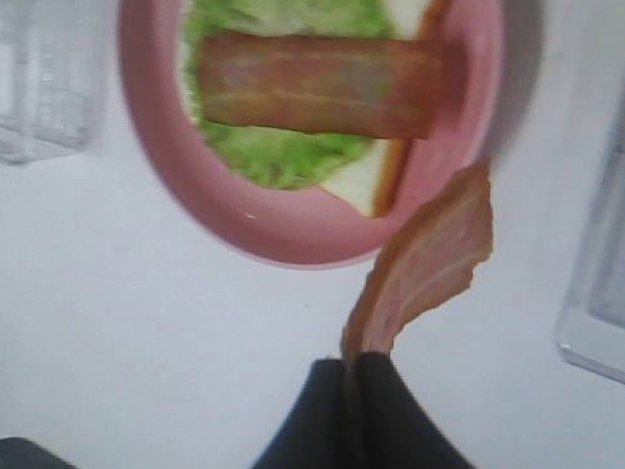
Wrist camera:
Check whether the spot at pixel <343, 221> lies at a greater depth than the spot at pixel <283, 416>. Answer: No.
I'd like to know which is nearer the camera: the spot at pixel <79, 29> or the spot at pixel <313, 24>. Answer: spot at pixel <313, 24>
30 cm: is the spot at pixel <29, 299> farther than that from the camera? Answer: Yes.
